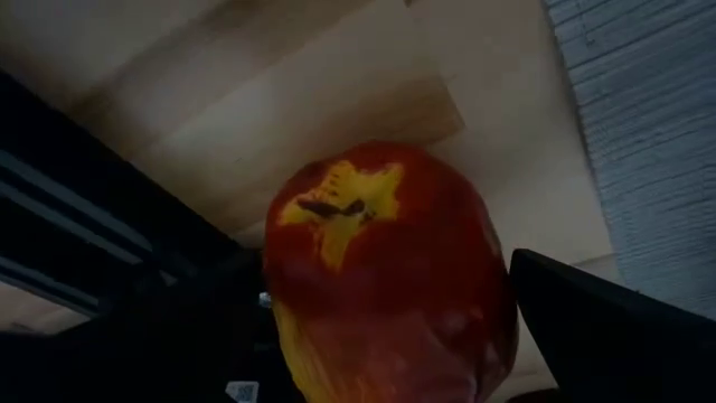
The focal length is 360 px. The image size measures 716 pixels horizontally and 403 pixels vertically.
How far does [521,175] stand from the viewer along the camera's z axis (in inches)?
4.92

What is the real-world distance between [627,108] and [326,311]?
4.08 inches

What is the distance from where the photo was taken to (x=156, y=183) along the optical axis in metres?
0.129

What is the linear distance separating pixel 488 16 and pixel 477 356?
0.083 meters

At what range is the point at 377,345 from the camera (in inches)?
3.24

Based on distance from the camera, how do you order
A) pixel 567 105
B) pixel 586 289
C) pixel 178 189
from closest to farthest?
pixel 586 289 < pixel 567 105 < pixel 178 189

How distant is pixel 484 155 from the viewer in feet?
0.390

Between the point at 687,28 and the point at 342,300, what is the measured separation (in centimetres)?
10.8

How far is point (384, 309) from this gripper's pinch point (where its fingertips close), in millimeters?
29

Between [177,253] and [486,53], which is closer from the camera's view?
[486,53]

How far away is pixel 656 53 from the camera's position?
0.094 meters

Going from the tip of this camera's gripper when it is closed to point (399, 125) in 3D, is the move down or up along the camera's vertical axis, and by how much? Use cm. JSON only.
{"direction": "up", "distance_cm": 4.3}

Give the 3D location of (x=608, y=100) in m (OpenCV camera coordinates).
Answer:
(0.072, -0.030, 0.104)

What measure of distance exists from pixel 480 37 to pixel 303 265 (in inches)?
2.87

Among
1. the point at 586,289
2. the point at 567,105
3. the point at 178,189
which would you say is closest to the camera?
the point at 586,289

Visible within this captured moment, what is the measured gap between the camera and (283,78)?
0.101 meters

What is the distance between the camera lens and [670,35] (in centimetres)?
9.0

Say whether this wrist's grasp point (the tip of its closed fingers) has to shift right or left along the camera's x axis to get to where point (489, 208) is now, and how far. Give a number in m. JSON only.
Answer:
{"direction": "right", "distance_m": 0.039}

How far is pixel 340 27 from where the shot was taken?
91 millimetres

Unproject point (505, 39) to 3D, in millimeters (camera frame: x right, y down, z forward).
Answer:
(37, -42, 92)

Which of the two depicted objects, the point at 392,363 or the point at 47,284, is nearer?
the point at 392,363

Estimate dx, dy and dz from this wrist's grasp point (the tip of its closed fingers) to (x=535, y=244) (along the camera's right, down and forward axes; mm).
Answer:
(64, -2, 44)

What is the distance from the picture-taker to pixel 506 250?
0.156 metres

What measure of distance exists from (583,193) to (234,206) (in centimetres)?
13.0

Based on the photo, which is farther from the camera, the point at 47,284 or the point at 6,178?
the point at 47,284

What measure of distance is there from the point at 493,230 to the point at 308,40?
0.070 meters

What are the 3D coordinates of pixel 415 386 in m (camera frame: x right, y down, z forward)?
(0.013, 0.042, 0.084)
